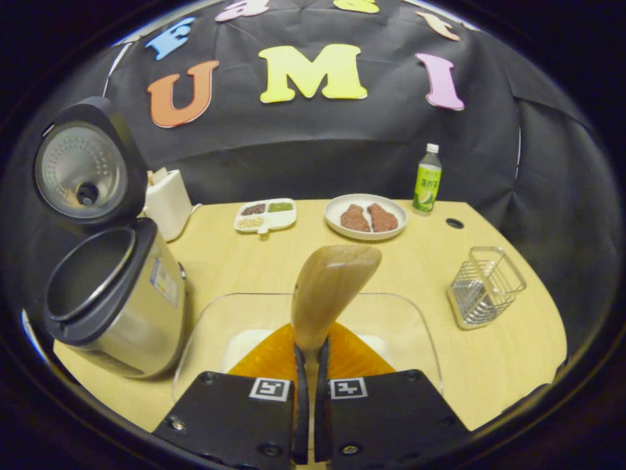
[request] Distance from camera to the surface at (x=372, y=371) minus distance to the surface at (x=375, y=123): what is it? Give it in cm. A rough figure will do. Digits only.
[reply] -50
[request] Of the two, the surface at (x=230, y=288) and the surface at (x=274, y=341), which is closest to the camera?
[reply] surface at (x=274, y=341)
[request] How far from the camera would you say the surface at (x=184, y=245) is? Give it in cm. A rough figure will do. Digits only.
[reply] 45
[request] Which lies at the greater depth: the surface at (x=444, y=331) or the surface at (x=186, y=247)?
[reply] surface at (x=186, y=247)
